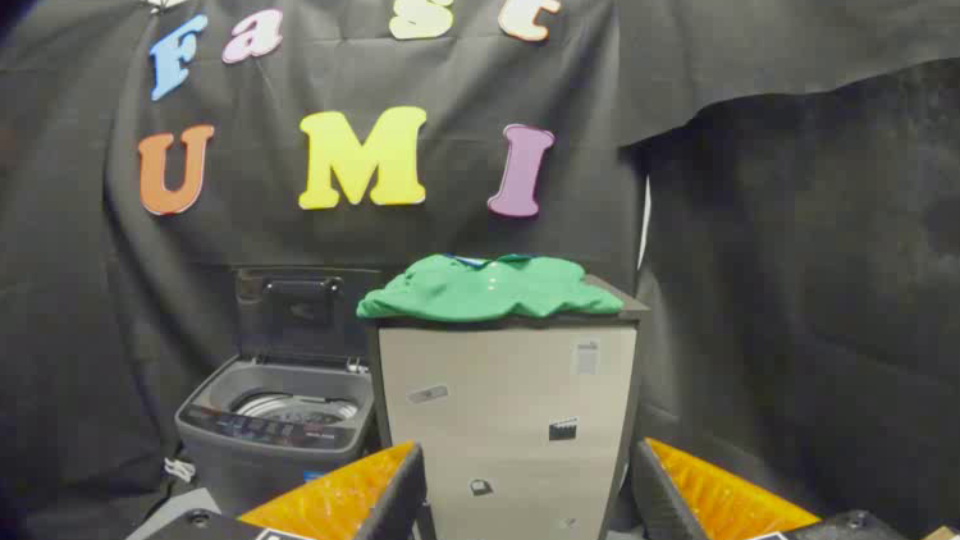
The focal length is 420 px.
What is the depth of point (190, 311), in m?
1.005
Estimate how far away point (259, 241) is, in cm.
100.4
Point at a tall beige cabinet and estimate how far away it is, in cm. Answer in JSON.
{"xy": [510, 462], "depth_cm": 62.3}
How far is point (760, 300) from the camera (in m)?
0.729
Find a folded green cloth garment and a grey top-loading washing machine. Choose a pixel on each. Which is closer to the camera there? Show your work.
Folded green cloth garment: at (489, 288), depth ≈ 60.1 cm
Grey top-loading washing machine: at (279, 436), depth ≈ 54.3 cm
Depths: 54.3 < 60.1
Closer: grey top-loading washing machine
